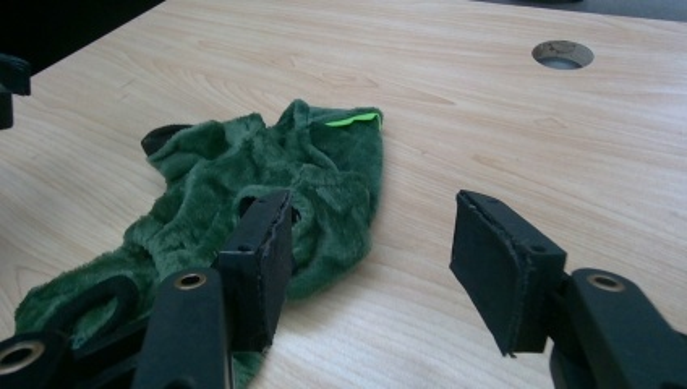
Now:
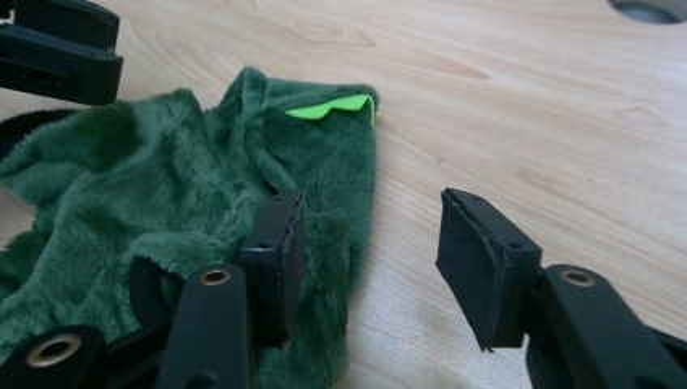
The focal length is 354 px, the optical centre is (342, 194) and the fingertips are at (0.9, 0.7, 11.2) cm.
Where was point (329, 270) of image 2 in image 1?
[359, 196]
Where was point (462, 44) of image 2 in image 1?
[437, 84]
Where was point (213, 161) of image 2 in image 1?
[279, 153]
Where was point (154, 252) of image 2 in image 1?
[256, 193]
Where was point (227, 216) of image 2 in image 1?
[293, 180]
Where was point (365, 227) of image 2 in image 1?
[377, 184]
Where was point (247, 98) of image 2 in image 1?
[297, 117]
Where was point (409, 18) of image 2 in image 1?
[401, 69]
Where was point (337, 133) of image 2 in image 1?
[358, 133]
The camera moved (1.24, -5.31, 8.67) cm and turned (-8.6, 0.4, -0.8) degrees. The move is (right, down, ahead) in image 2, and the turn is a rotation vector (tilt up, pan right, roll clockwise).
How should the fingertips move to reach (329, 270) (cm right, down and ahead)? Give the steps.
Same point in image 1: (359, 196)
Lens distortion: small
Corrected for the turn = (359, 196) rotated by (8.6, -0.4, 0.8) degrees = (357, 143)
Shift in y = 143 − 270 = -127 px
Pixels from centre = 143 − 194 = -51 px
Depth = (focal length × move down − pixels from centre × move ahead) / shift = (354 × (-5.31) − (-51) × 8.67) / (-127) = (-1879.74 − (-442.17)) / (-127) = -1437.57 / (-127) = 11.3 cm
Right of the camera = (x − centre x) × depth / focal length = (329 − 342) × 11.3 / 354 = -0.4 cm
Down from the camera = (y − centre y) × depth / focal length = (270 − 194) × 11.3 / 354 = 2.4 cm
Offset = (right, down, depth) − fingertips = (-0.4, 2.4, 11.3) − (0.9, 0.7, 11.2) = (-1.3, 1.7, 0.1) cm
Between the fingers? maybe
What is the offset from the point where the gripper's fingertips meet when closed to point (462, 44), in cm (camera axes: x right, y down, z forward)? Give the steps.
Same point in image 1: (437, 84)
Lens distortion: small
Corrected for the turn = (437, 84) rotated by (8.6, -0.4, 0.8) degrees = (442, 24)
Shift in x = 442 − 462 = -20 px
Pixels from centre = 442 − 342 = 100 px
Depth = (focal length × move right − pixels from centre × move ahead) / shift = (354 × 1.24 − 100 × 8.67) / (-20) = (438.96 − 867) / (-20) = -428.04 / (-20) = 21.4 cm
Right of the camera = (x − centre x) × depth / focal length = (462 − 342) × 21.4 / 354 = 7.3 cm
Down from the camera = (y − centre y) × depth / focal length = (44 − 194) × 21.4 / 354 = -9.1 cm
Offset = (right, down, depth) − fingertips = (7.3, -9.1, 21.4) − (0.9, 0.7, 11.2) = (6.4, -9.8, 10.2) cm
Between the fingers? no
